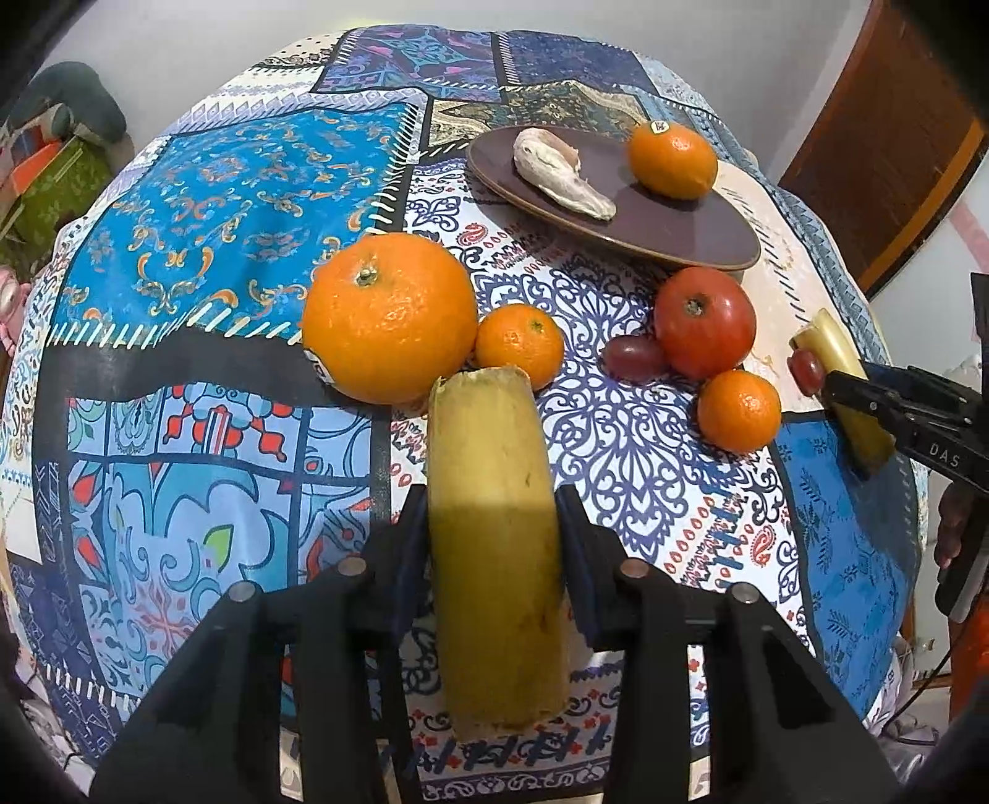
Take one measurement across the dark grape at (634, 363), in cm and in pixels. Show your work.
Real size ≈ 2.0 cm
Edges: (633, 335), (636, 384)
Size in the image = √((636 - 633)² + (384 - 335)²) = 49 px
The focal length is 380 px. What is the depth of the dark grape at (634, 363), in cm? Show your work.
Distance = focal length × real size / size in the image = 380 × 2.0 / 49 = 15.5 cm
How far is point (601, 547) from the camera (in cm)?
8.5
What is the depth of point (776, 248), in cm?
22.7
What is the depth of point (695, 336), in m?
0.132
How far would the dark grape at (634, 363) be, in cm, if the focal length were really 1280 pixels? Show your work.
Distance = focal length × real size / size in the image = 1280 × 2.0 / 49 = 52.2 cm
